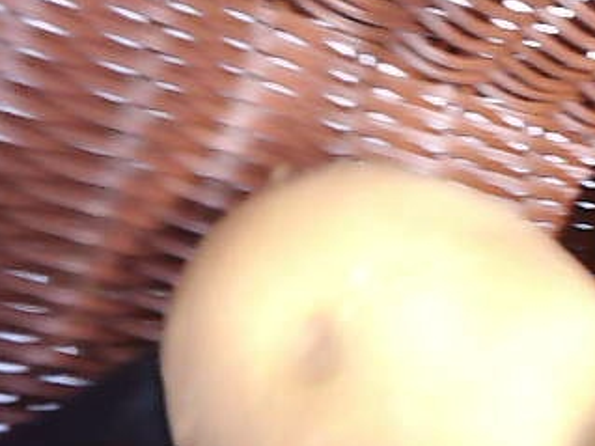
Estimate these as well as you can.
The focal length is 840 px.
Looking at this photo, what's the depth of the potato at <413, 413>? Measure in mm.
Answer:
91 millimetres.
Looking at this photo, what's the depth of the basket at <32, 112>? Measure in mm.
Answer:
172 millimetres.
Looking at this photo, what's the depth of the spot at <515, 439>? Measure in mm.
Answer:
91 millimetres.
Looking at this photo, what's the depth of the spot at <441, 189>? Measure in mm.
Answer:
115 millimetres.
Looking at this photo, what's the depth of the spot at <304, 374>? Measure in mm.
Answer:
97 millimetres.
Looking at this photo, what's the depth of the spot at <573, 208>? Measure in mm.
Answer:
211 millimetres.
